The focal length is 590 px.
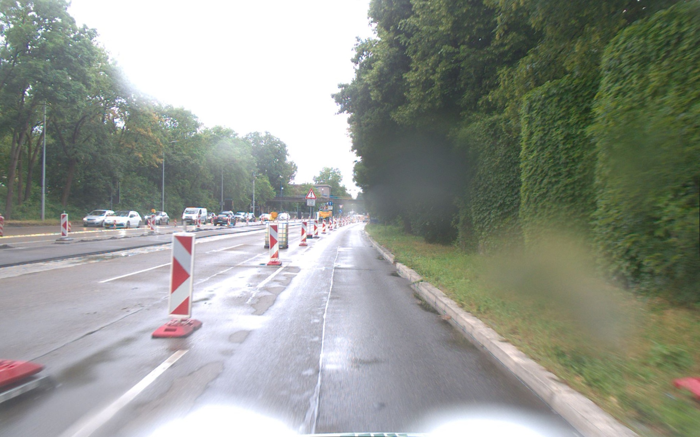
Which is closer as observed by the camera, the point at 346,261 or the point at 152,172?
the point at 346,261

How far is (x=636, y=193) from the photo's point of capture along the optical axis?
27.5ft

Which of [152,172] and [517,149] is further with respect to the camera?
[152,172]

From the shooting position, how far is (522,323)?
7252 mm

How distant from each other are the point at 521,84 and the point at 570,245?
511cm

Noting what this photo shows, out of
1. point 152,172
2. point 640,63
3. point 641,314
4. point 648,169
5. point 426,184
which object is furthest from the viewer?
point 152,172

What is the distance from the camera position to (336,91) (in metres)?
29.1

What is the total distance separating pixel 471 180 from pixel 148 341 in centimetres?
1406

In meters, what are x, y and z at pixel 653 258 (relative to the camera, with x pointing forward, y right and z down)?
(7.63, 3.86, 0.53)

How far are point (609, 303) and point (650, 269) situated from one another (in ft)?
7.04

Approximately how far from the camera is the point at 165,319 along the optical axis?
7778 mm

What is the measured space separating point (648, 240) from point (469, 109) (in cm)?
1363

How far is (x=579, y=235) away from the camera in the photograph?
13144 millimetres

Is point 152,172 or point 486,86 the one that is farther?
point 152,172

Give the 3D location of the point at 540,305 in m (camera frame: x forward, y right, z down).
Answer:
(8.42, 2.64, 1.24)

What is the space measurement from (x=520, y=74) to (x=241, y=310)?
11.3m

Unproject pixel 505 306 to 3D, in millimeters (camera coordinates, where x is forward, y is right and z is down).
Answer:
(8424, 2142, 1256)

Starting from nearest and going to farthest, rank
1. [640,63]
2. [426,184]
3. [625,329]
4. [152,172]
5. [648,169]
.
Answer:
[625,329] < [648,169] < [640,63] < [426,184] < [152,172]

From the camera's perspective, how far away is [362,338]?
24.0 ft

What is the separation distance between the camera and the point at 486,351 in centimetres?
701

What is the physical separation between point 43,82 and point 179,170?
3837cm

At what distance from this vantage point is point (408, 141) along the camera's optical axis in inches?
1166

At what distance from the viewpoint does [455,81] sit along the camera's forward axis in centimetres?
2353
